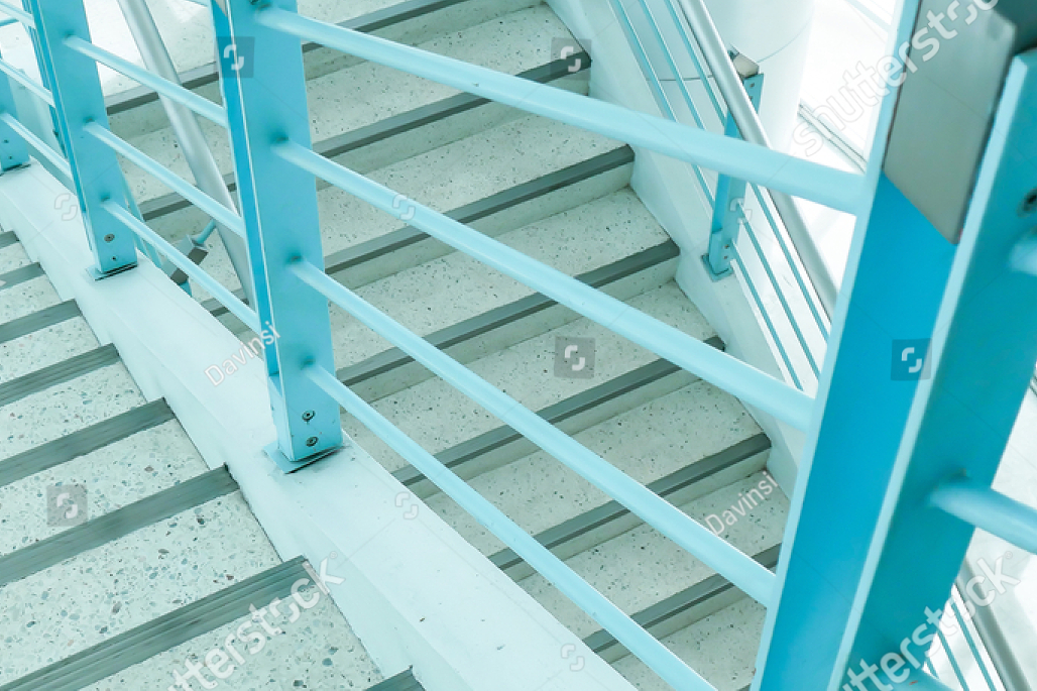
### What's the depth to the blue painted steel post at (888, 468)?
1.7 metres

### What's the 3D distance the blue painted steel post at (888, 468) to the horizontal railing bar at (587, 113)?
0.5 metres

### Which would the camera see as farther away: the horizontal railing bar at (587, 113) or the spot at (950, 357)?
the horizontal railing bar at (587, 113)

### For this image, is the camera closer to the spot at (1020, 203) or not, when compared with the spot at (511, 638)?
yes

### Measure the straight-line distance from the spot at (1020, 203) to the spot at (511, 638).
1.3 metres

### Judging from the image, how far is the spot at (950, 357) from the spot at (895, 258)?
0.1 metres

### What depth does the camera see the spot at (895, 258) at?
1.6 metres

